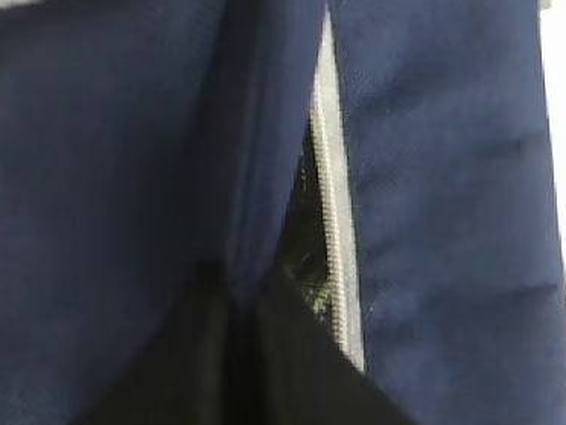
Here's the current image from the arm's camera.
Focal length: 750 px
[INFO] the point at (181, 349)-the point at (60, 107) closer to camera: The point at (181, 349)
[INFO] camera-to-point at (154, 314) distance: 12.5cm
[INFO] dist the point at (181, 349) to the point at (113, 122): 4.1cm
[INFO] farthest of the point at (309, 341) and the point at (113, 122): The point at (113, 122)
